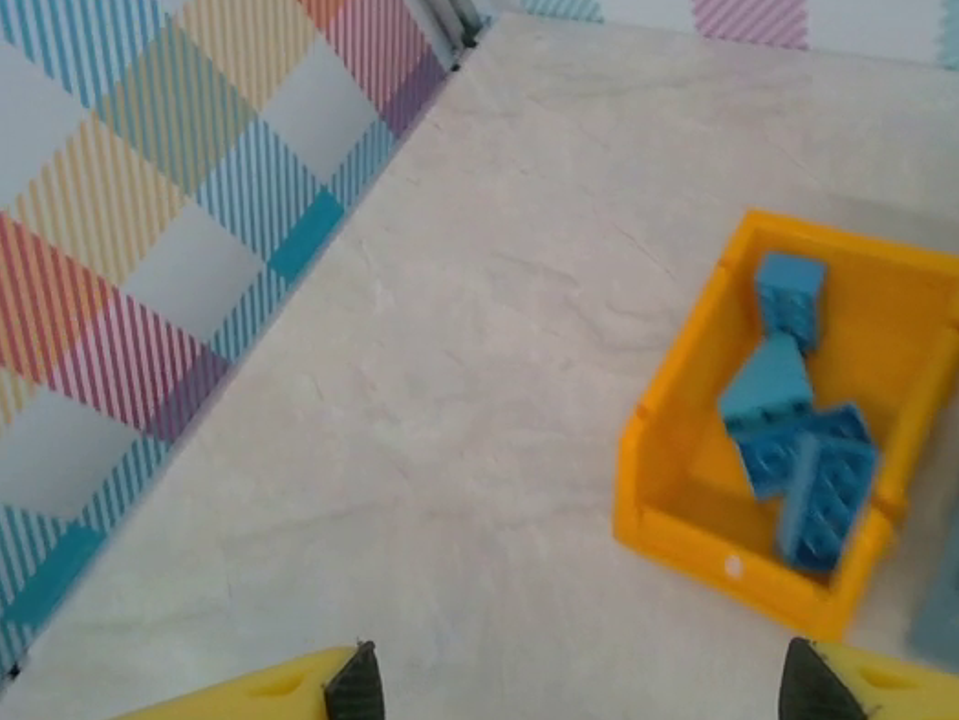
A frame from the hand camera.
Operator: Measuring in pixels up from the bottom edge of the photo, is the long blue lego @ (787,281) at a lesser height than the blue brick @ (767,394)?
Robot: no
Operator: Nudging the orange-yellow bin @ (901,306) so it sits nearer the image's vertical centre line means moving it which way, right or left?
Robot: left
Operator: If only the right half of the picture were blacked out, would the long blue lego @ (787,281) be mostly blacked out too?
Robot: yes
